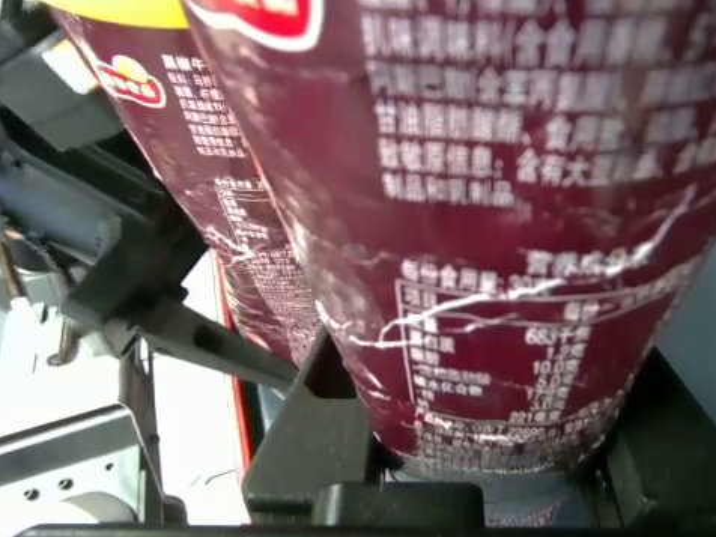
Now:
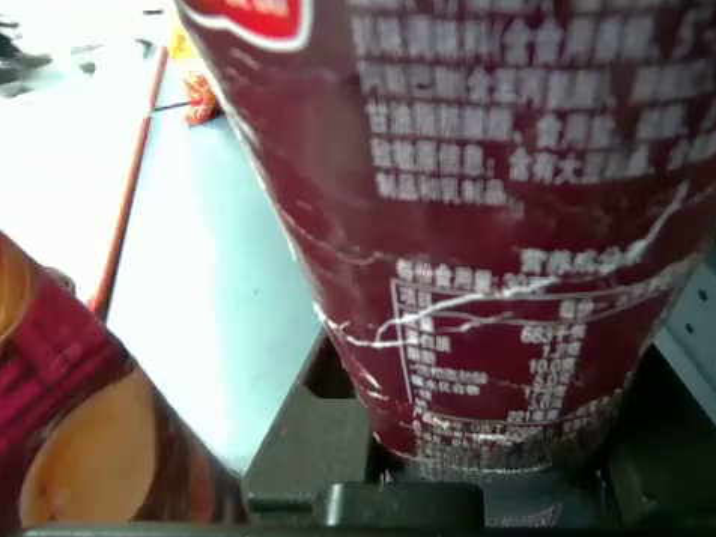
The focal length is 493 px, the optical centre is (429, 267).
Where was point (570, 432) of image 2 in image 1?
on the gripper
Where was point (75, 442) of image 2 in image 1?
hidden
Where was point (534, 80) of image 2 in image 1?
moved
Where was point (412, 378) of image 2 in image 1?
on the gripper
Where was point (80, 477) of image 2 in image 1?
hidden
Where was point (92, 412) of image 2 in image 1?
hidden
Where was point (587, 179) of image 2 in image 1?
on the gripper
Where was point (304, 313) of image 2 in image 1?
hidden
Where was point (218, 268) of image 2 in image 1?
hidden
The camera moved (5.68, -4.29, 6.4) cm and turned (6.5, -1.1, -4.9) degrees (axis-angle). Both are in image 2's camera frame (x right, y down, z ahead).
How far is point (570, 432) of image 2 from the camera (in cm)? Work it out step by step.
Match in image 1: it moves with the camera, so can't triangulate
Depth ≈ 6.9 cm
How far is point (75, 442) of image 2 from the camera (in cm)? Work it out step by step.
Match in image 1: hidden, so can't triangulate
Depth ≈ 12.3 cm
